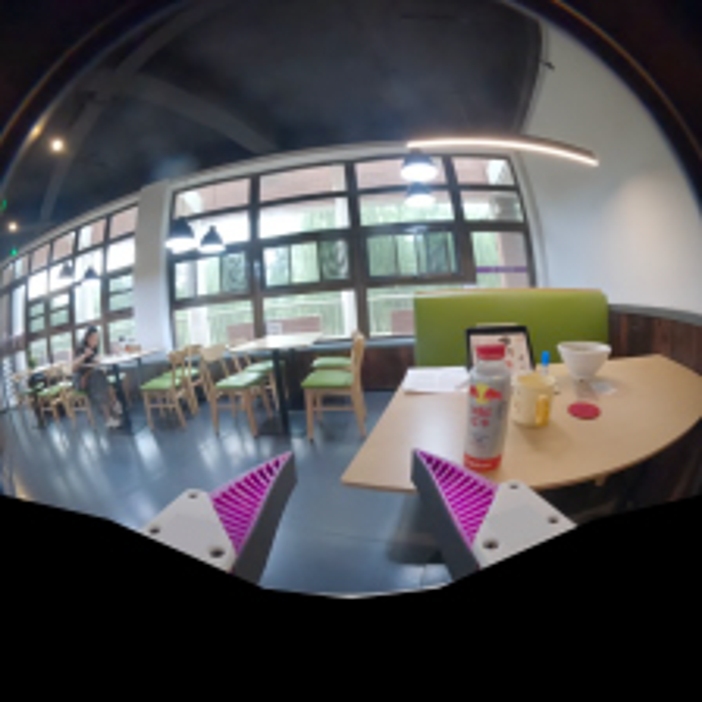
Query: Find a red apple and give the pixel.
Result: No red apple in view
Query: Depth of the spot at (474, 133) from the viewer? Round it.
Result: Roughly 2.4 m
Query: Give the depth of the yellow cup relative to the camera. Round it.
Result: Roughly 0.4 m
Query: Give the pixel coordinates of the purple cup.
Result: Not visible
